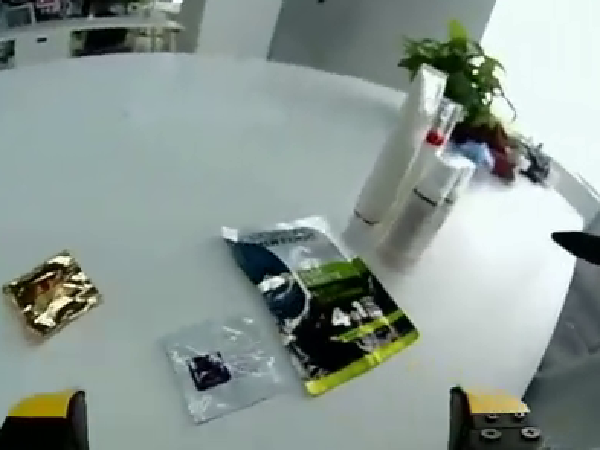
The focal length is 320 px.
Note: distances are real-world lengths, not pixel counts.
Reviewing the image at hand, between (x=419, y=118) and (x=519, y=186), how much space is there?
93.3 centimetres

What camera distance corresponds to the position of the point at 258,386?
0.179 meters

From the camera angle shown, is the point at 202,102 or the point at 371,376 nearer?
the point at 371,376

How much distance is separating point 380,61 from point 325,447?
9.405 ft

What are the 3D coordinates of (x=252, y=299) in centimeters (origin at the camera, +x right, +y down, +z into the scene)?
(-3.4, 5.5, 23.2)

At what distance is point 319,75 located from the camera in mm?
1130

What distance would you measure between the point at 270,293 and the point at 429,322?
151 mm

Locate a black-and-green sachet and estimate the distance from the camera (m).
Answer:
(321, 304), 0.242 m

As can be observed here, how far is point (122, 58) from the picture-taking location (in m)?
0.739

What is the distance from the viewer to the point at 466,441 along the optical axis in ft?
0.213

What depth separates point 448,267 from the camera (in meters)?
0.353

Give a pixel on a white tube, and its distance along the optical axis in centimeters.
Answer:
[393, 162], 26.8 centimeters

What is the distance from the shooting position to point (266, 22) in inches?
96.71

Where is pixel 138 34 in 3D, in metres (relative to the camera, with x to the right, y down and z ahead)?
(-1.517, -1.958, 2.514)

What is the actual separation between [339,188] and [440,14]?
8.107 ft

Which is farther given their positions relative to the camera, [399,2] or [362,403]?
[399,2]

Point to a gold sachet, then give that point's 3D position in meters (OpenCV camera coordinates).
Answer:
[52, 293], at (-0.172, 0.045, 0.174)

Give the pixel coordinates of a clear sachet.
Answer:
(220, 368)

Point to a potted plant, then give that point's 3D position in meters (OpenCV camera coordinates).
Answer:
(457, 63), at (0.490, -0.497, 0.814)

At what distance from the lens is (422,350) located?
0.794ft

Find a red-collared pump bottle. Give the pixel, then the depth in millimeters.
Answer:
(434,139), 288 millimeters

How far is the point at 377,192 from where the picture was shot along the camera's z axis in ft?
0.944

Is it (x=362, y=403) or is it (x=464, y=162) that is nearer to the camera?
(x=362, y=403)
